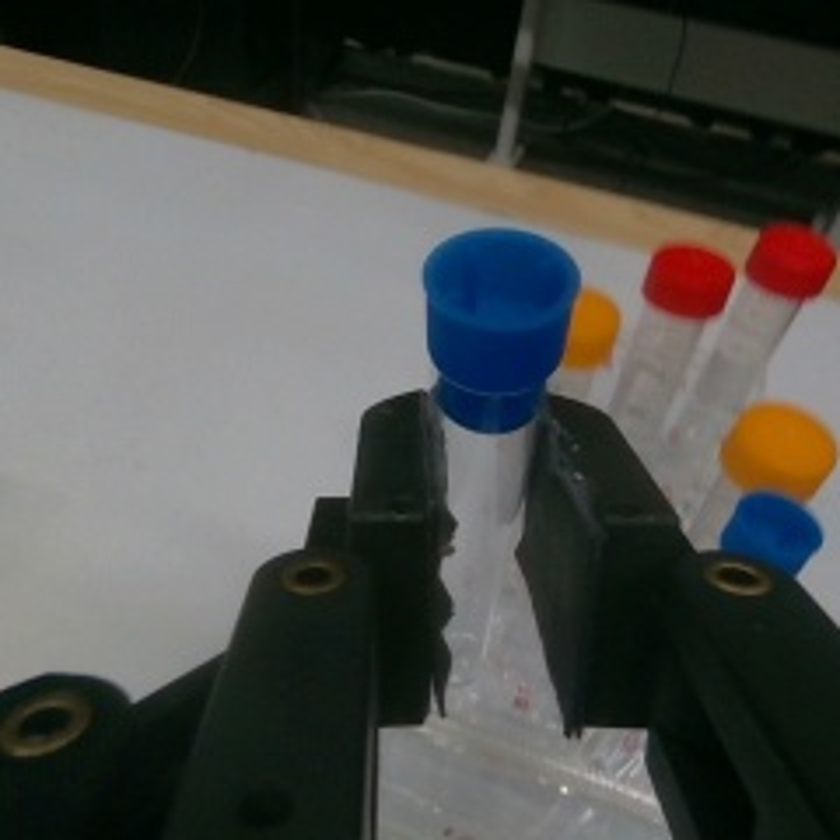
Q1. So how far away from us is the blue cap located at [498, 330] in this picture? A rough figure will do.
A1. 7 cm, roughly.

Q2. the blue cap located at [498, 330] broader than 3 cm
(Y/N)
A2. N

